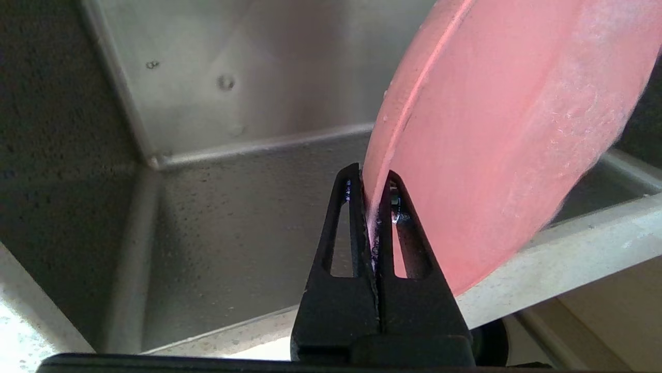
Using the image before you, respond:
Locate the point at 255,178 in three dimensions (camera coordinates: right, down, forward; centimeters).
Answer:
(-7.3, -1.0, 33.0)

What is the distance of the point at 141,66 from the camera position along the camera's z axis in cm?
30.3

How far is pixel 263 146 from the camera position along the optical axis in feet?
1.218

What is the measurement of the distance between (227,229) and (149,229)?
0.063m

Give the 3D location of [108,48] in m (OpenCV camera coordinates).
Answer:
(-0.191, -0.120, 0.290)

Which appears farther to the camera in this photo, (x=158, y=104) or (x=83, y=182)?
(x=158, y=104)

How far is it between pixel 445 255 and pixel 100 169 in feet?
0.818

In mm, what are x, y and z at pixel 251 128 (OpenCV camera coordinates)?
(-85, -64, 361)

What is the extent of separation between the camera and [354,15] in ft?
1.126

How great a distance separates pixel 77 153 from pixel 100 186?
0.098 feet

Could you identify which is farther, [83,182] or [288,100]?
[288,100]

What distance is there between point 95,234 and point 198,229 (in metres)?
0.074

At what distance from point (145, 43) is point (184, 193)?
135mm

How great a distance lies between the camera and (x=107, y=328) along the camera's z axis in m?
0.206

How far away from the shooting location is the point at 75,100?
0.234m

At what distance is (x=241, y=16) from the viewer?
1.008 ft

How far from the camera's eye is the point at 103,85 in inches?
11.17

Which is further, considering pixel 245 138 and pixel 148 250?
pixel 245 138

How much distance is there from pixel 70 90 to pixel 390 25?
0.974ft

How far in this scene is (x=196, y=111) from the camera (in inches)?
13.16

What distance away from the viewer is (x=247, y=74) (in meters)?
0.338
